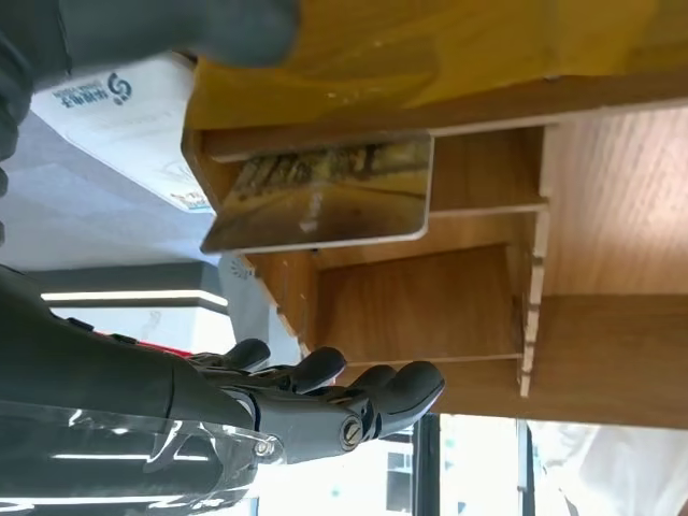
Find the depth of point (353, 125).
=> 0.129 metres
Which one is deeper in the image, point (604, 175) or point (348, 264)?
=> point (348, 264)
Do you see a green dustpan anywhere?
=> no
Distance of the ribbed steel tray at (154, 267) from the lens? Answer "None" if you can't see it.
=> None
